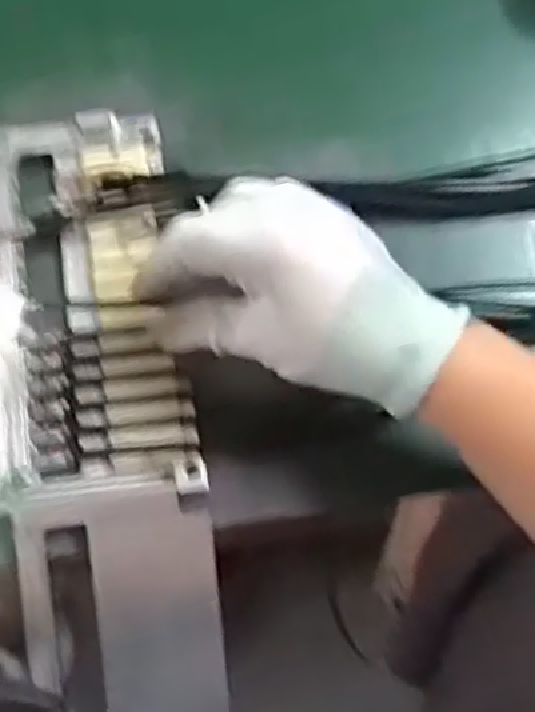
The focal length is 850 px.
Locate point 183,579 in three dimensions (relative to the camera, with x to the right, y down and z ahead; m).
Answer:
(-0.038, 0.101, 0.381)

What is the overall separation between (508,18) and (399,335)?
0.988ft

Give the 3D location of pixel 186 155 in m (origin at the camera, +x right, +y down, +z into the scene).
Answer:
(-0.066, -0.160, 0.686)

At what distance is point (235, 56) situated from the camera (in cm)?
66.6

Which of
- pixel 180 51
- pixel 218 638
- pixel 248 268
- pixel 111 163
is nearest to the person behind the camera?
pixel 248 268

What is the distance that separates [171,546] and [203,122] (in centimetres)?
40.9

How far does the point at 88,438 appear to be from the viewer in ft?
1.296

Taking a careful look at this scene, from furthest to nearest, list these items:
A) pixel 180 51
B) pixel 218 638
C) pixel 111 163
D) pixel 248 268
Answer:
1. pixel 180 51
2. pixel 111 163
3. pixel 218 638
4. pixel 248 268

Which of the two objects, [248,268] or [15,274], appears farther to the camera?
[15,274]

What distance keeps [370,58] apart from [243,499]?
36.4 cm

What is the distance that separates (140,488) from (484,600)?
8.39 inches

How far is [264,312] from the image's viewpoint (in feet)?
1.151

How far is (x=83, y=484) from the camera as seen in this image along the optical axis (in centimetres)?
38.1

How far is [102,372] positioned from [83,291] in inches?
1.76

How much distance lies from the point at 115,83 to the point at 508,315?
39.9 cm

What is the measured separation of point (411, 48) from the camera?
597 millimetres

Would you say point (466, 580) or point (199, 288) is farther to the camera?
point (466, 580)

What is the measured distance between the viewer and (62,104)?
0.693 metres

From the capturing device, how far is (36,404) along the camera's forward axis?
0.391 meters

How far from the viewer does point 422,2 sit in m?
0.585

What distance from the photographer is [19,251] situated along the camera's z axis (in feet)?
1.382

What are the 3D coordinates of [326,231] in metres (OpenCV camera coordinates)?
(0.024, -0.051, 0.358)

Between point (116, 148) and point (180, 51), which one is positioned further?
point (180, 51)
